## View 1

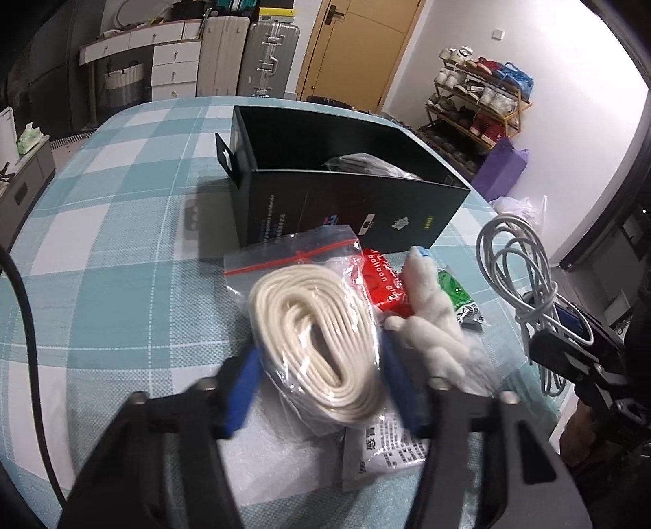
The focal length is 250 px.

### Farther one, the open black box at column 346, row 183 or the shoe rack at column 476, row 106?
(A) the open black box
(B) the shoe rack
B

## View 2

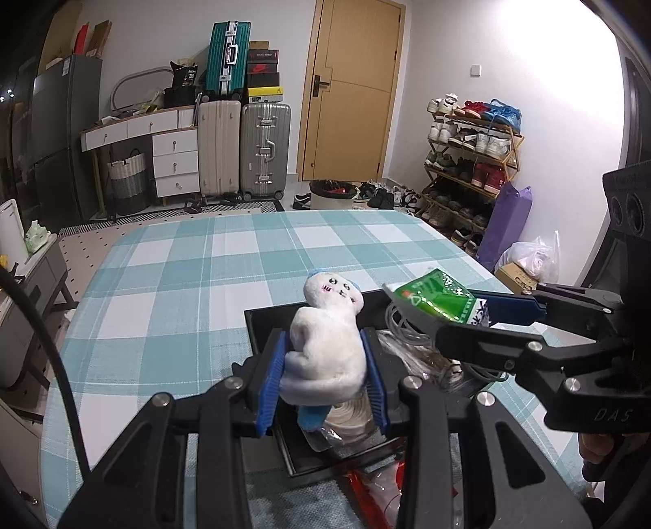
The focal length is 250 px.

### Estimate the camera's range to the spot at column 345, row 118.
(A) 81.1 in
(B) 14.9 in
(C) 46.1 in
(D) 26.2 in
A

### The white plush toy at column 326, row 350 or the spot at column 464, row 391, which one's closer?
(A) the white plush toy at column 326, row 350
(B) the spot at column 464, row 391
A

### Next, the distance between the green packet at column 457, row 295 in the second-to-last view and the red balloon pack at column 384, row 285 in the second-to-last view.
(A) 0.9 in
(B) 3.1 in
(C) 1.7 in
B

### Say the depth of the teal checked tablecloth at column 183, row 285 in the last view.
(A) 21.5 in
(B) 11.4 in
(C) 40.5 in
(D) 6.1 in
B

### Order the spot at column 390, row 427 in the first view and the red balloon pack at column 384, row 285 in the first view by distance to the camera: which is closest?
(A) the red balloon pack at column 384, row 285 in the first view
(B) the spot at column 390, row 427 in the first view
B

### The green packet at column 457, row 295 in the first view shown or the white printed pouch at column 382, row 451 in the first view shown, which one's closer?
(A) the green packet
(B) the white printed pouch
B

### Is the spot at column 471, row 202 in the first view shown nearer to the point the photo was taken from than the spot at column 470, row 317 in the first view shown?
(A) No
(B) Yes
A

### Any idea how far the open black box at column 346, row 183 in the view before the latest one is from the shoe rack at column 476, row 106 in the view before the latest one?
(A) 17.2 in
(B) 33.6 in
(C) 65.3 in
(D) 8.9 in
C

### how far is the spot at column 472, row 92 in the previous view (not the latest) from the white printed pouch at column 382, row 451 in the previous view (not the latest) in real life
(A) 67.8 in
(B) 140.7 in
A

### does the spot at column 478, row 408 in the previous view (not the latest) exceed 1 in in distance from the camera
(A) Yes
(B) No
A

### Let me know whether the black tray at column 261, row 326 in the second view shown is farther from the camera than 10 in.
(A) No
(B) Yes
A

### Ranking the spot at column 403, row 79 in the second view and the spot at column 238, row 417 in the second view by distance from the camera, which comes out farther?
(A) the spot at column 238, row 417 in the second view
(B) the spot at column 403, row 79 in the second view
B

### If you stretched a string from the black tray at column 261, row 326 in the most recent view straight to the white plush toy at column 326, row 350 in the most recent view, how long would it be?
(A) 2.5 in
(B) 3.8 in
B

